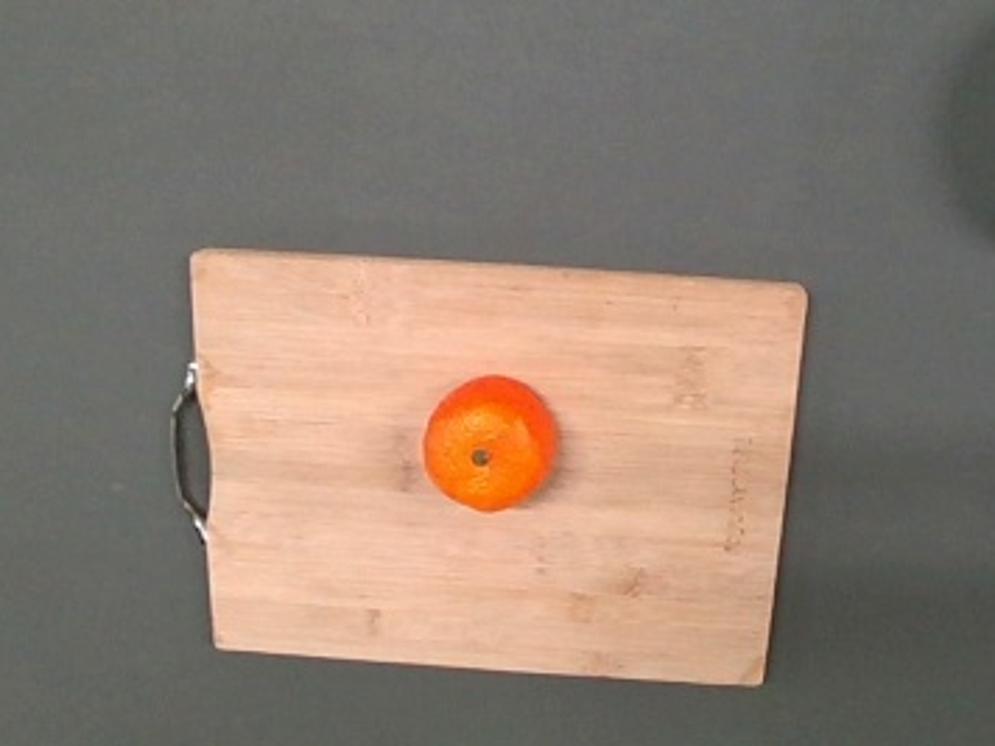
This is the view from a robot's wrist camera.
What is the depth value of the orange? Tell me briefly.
54.5 centimetres from the camera.

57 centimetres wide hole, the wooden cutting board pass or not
Yep

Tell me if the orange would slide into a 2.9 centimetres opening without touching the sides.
Nope

